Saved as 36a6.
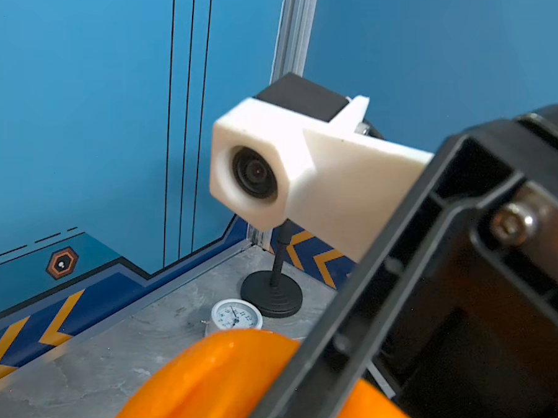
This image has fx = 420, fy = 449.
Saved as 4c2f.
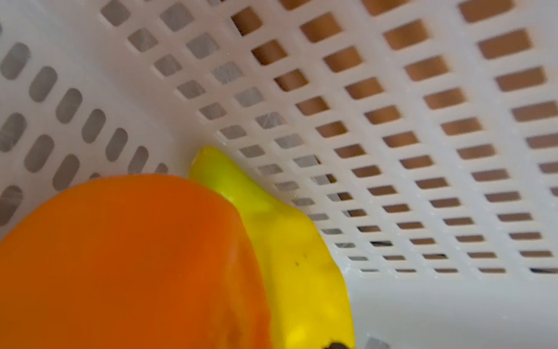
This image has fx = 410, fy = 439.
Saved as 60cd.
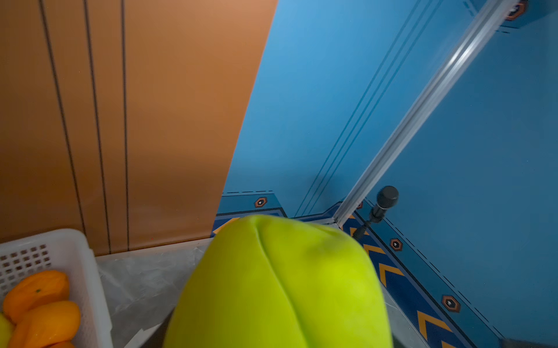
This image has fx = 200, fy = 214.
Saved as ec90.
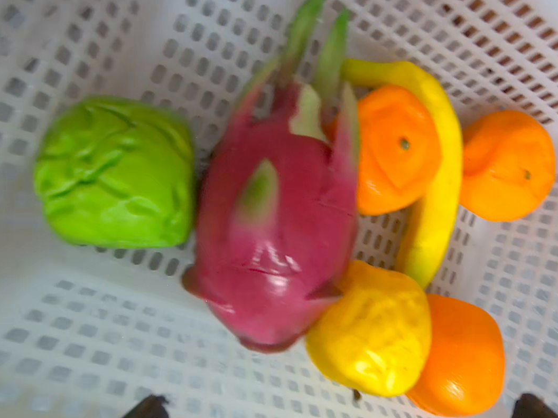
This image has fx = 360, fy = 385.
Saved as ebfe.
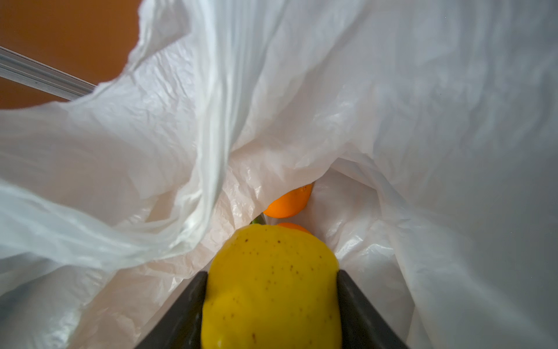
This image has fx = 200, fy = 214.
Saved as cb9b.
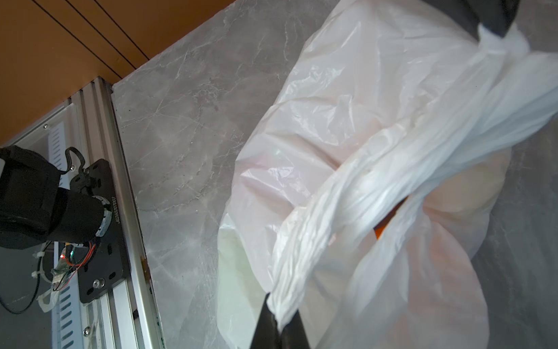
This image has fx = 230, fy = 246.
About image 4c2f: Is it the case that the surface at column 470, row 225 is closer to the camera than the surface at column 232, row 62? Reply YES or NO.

NO

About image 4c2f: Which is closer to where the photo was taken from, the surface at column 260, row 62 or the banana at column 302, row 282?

The surface at column 260, row 62

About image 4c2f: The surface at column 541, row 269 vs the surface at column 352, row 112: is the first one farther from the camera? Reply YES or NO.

YES

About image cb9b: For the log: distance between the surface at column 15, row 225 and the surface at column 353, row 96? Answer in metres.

0.330 m

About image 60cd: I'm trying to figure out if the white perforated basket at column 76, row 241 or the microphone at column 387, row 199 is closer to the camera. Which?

The white perforated basket

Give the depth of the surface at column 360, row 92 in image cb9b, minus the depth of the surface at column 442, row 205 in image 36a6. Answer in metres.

0.060 m

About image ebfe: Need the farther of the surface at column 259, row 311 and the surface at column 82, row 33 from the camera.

The surface at column 82, row 33

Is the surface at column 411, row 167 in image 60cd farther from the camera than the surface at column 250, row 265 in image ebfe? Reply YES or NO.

YES

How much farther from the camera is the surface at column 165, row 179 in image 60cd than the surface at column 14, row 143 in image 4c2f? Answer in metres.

0.326 m

